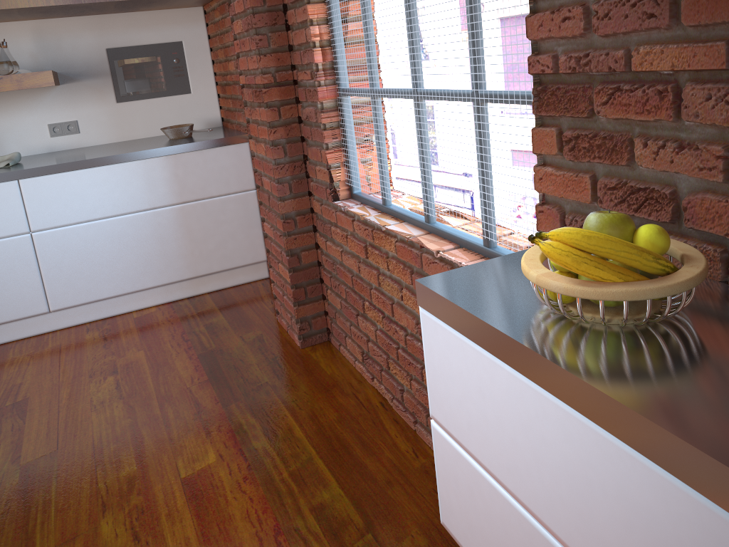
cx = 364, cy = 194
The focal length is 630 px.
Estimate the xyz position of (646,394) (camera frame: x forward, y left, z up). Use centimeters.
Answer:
(65, -29, -21)

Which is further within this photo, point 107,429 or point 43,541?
point 107,429

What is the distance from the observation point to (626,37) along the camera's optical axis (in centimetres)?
99

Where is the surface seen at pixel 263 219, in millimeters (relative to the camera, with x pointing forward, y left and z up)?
(2992, 481, -116)

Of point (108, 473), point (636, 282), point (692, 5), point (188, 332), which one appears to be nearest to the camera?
point (636, 282)

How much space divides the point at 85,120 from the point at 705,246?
369 cm

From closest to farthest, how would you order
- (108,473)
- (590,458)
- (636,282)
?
(590,458), (636,282), (108,473)

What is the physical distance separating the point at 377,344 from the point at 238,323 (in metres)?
1.07

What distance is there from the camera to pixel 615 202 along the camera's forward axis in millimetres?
1060

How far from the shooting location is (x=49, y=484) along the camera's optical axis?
79.9 inches

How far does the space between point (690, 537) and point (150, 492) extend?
1757mm

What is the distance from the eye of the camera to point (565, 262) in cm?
78

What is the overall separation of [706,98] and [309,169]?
6.14 ft

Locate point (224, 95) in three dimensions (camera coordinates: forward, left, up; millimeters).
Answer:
(3994, 892, 630)

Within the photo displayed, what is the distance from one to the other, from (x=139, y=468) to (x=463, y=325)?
161 centimetres

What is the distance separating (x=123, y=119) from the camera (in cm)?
391

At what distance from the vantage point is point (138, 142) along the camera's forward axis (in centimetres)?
377

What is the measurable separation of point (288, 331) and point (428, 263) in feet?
4.49

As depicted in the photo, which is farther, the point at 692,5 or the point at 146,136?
the point at 146,136

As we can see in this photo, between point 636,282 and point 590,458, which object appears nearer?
point 590,458

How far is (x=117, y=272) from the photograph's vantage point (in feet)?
11.0

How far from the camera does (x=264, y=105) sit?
254 centimetres

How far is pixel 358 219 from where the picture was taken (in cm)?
223
